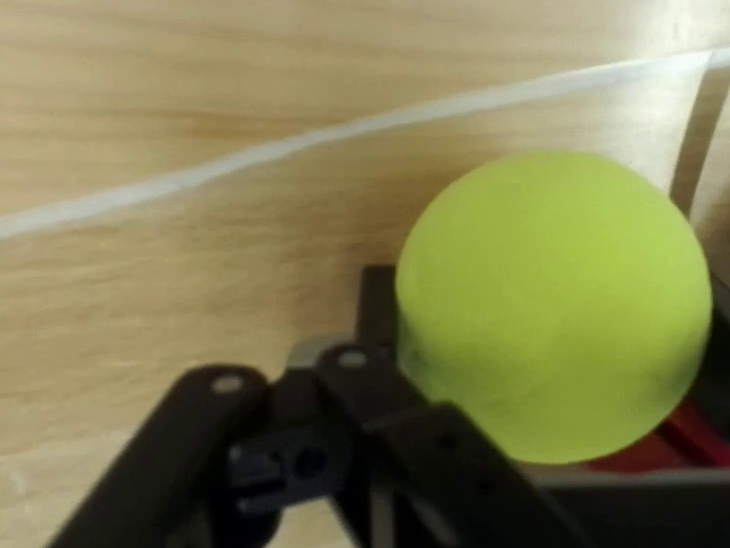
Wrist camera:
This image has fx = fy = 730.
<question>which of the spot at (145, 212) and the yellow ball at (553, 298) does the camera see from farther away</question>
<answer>the spot at (145, 212)</answer>
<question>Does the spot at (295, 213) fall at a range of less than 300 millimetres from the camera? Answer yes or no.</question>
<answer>yes</answer>
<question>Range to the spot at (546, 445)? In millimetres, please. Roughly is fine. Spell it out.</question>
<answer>one hundred thirty-five millimetres</answer>
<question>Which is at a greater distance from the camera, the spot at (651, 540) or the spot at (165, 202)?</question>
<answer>the spot at (165, 202)</answer>
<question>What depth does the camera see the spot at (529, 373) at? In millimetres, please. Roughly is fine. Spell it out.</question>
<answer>one hundred thirty-three millimetres</answer>
